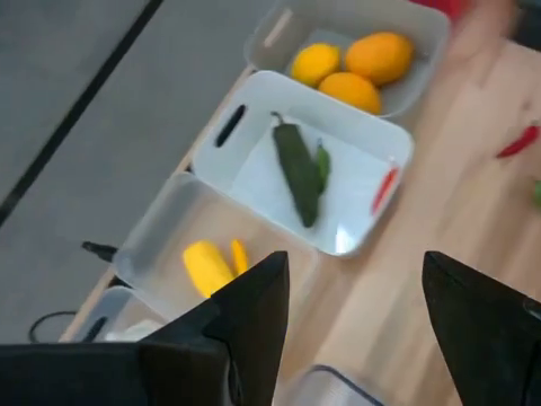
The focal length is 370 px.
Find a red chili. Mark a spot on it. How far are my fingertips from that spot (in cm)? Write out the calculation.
Where the fingertips would meet: at (356, 270), depth ~ 11.0 cm
Red chili: at (530, 134), depth ~ 39.8 cm
Forward = object depth - fingertip depth = 39.8 - 11.0 = 28.8 cm
Right of the fingertips ~ 21.8 cm
Down from the fingertips ~ -9.8 cm
Straight-line distance = sqrt(forward**2 + right**2 + down**2) = sqrt(28.8**2 + 21.8**2 + (-9.8)**2) = 37.4 cm
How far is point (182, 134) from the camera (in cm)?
152.4
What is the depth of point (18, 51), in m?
1.85
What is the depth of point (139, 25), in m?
1.75
